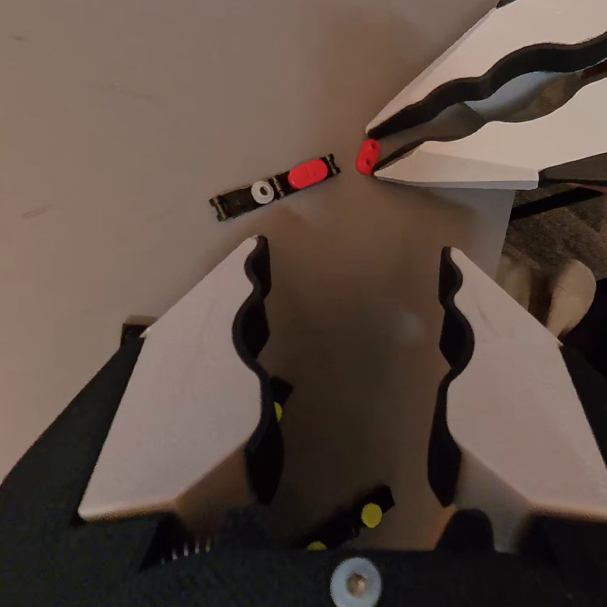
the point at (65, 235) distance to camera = 13.9cm
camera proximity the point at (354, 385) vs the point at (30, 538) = the point at (30, 538)
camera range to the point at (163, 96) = 15.2cm
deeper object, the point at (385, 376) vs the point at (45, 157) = the point at (385, 376)
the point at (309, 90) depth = 17.4cm
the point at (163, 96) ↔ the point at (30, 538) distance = 13.3cm
